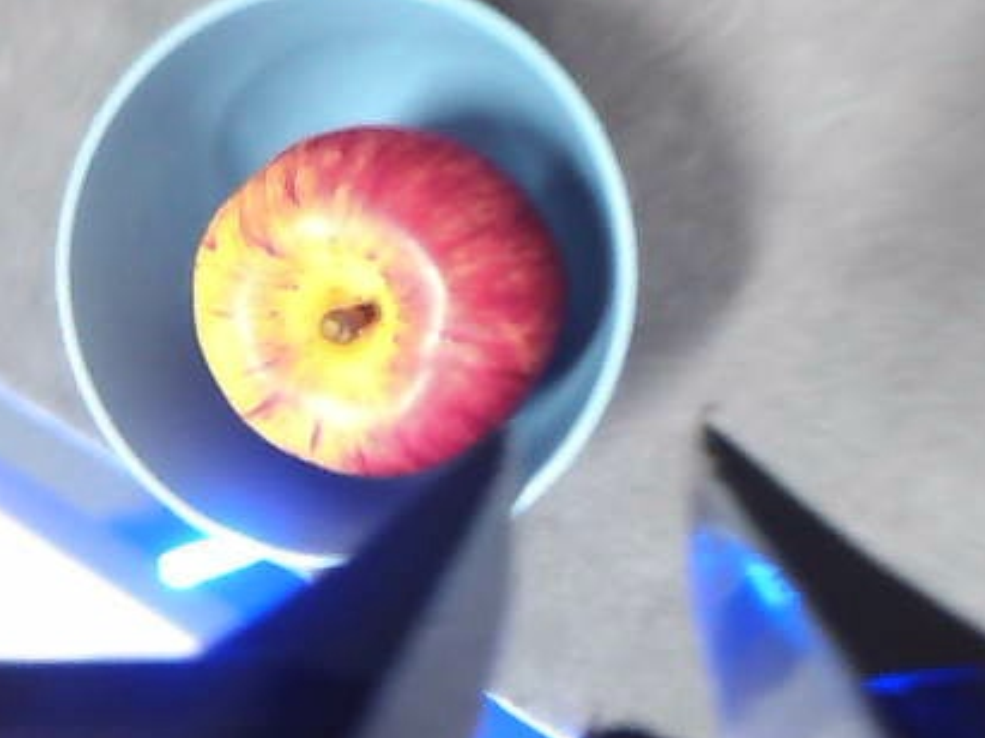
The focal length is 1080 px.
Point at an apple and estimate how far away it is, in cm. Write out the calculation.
Location: (382, 276)
Endpoints: (251, 425), (501, 175)
Size in the image = √((501 − 251)² + (425 − 175)²) = 354 px
True size ≈ 7.1 cm
Distance from the camera = focal length × true size ÷ size in the image = 1080 × 7.1 ÷ 354 = 21.7 cm
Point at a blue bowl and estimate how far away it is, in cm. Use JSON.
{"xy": [286, 61], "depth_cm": 25.0}
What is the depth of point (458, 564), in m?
0.093
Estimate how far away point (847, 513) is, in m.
0.259
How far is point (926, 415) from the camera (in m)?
0.257
